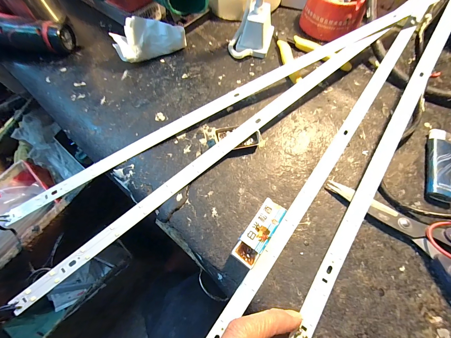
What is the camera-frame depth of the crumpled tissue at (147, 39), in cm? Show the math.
Edges: (112, 46), (182, 26)
True size parallel to the image plane ≈ 9.9 cm
Size in pixels = √((182 − 112)² + (46 − 26)²) = 73 px
Focal length ≈ 220 px
Depth = focal length × true size ÷ size in pixels = 220 × 9.9 ÷ 73 = 29.8 cm
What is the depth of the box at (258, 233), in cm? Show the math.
Edges: (278, 204), (240, 261)
True size parallel to the image plane ≈ 6.2 cm
Size in pixels = √((278 − 240)² + (261 − 204)²) = 69 px
Depth = focal length × true size ÷ size in pixels = 220 × 6.2 ÷ 69 = 19.8 cm
